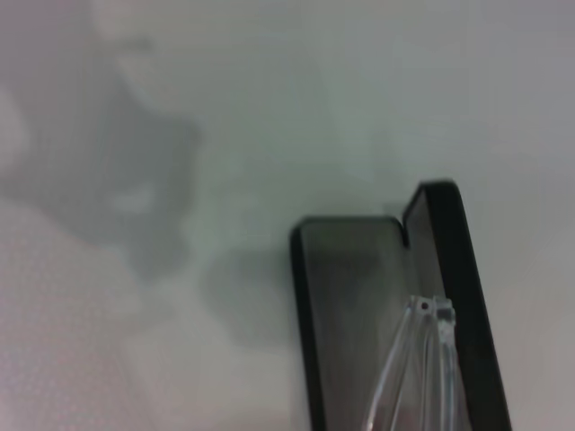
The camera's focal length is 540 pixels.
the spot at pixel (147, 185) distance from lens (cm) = 28.4
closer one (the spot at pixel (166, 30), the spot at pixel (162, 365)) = spot at pixel (162, 365)
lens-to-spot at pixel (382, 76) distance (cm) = 36.0
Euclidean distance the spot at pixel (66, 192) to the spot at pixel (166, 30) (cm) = 11.6
